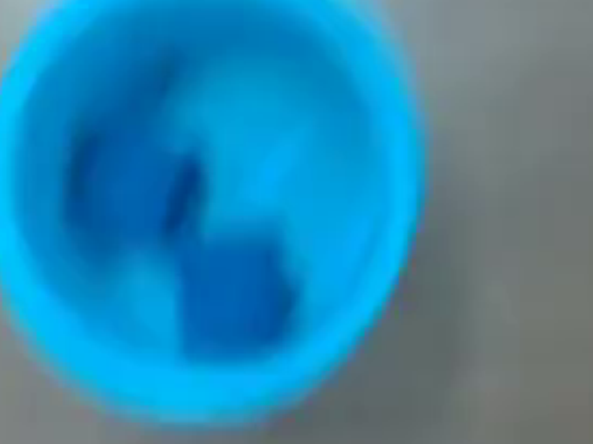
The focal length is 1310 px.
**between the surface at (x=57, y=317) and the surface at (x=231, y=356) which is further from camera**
the surface at (x=231, y=356)

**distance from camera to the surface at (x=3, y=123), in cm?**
approximately 29.7 centimetres

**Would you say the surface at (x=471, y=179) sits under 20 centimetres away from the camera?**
no

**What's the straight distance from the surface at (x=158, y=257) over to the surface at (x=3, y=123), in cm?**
approximately 7.7 centimetres

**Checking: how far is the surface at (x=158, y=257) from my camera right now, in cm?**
approximately 36.1 centimetres

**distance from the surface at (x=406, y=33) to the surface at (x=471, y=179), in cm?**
approximately 4.4 centimetres

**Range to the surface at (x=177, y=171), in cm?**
approximately 35.8 centimetres

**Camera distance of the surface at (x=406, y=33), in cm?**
approximately 36.1 centimetres

